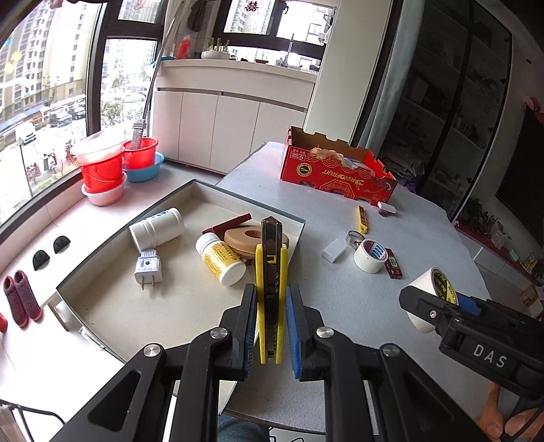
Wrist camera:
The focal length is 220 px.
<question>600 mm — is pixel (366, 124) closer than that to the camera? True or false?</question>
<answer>false</answer>
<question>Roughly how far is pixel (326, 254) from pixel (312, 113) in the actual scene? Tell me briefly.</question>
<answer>Best guess: 950 mm.</answer>
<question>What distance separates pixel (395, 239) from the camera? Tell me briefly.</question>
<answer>Around 427 mm.</answer>
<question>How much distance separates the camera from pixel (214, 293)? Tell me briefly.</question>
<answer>Maybe 232 mm.</answer>
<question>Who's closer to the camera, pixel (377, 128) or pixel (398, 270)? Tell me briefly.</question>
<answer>Pixel (398, 270), by the look of it.</answer>
